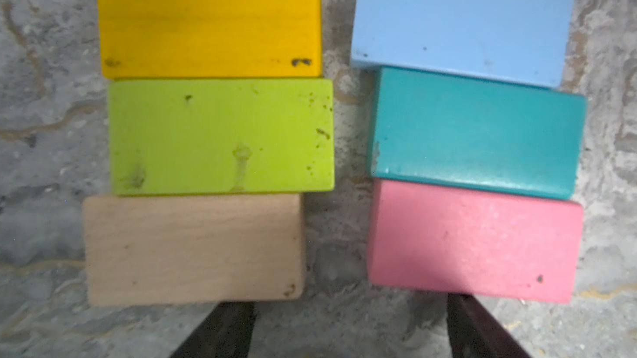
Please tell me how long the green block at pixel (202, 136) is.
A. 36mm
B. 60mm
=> B. 60mm
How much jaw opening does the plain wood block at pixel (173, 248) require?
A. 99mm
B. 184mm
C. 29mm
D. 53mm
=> C. 29mm
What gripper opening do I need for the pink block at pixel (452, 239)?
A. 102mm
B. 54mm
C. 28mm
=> C. 28mm
